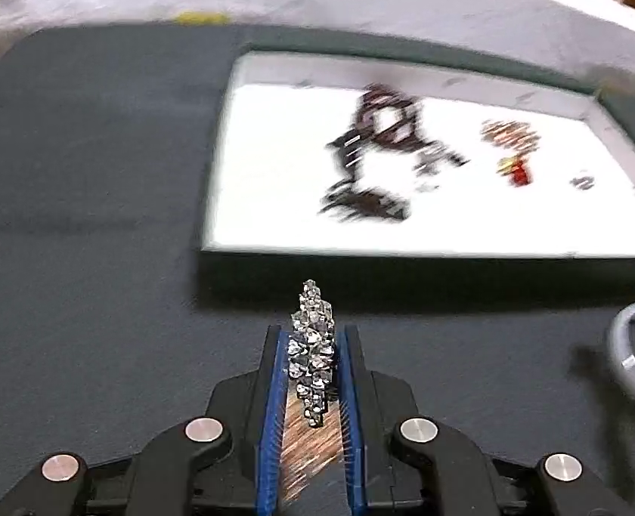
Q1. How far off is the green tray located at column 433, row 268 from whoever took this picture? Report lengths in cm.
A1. 20.5 centimetres

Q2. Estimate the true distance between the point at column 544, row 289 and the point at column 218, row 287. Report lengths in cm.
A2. 16.9 centimetres

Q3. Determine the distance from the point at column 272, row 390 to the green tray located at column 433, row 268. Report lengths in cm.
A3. 12.8 centimetres

